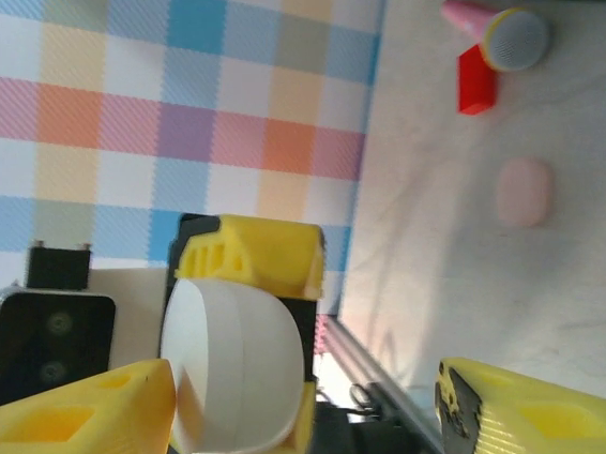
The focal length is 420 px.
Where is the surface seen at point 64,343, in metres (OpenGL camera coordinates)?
(-0.089, -0.044, -0.156)

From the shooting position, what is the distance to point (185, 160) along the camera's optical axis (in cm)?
69.3

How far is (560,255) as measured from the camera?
34.1cm

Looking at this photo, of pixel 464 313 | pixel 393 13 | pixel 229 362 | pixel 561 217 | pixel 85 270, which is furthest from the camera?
pixel 393 13

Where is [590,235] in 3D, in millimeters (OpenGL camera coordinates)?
(217, -6, -318)

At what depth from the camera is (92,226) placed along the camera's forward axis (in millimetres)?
673

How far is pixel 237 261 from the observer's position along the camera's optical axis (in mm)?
123

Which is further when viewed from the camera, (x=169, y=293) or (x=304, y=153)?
(x=304, y=153)

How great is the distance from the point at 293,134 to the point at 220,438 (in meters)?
0.68

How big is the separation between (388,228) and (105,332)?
49.5 centimetres

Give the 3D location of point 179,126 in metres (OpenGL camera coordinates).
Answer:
(-0.202, 0.163, -0.680)

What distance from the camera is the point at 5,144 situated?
2.027ft

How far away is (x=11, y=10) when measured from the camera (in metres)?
0.59

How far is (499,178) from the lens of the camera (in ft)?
1.35

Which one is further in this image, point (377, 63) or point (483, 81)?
point (377, 63)

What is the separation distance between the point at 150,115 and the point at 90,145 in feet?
0.34

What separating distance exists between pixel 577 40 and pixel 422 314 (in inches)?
12.69

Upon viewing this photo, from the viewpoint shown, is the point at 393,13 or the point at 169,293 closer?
the point at 169,293

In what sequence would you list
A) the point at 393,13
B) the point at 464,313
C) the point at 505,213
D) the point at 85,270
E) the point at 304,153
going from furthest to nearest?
the point at 304,153 → the point at 393,13 → the point at 464,313 → the point at 505,213 → the point at 85,270

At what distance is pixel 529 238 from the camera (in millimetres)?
372

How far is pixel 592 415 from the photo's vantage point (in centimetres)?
6.6

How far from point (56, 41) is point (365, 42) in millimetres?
499

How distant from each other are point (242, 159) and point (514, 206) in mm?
454
